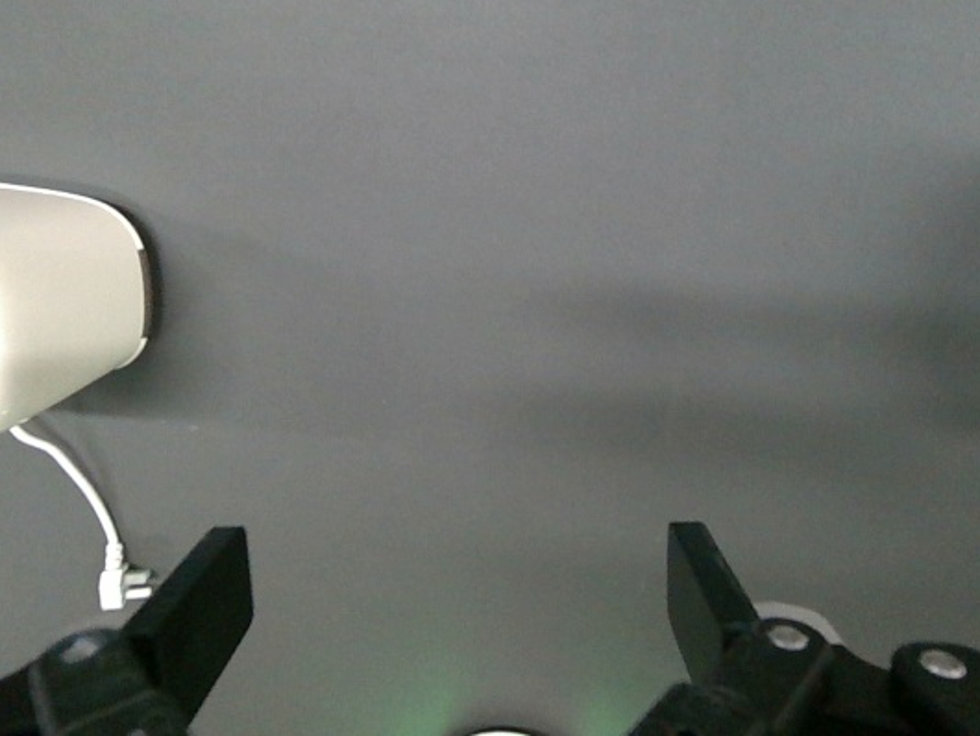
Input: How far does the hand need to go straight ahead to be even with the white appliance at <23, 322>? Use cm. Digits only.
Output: 25.7
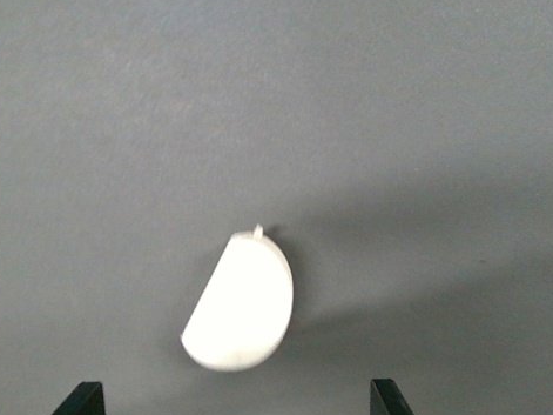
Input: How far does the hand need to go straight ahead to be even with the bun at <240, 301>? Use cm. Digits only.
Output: 6.0
